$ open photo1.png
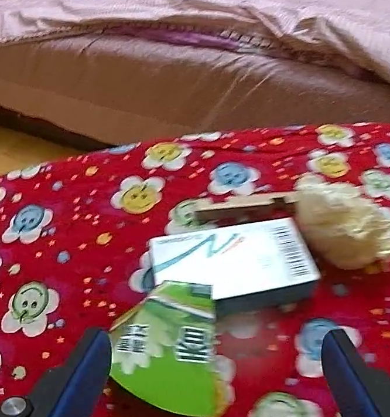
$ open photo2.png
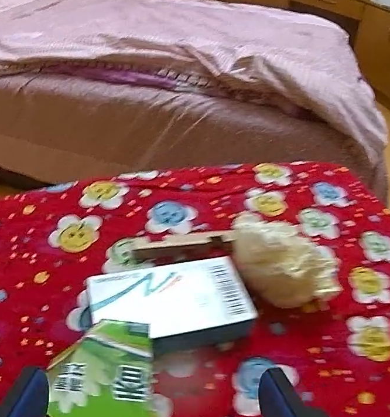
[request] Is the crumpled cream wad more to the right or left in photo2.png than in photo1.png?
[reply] left
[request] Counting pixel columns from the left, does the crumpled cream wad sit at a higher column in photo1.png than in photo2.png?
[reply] yes
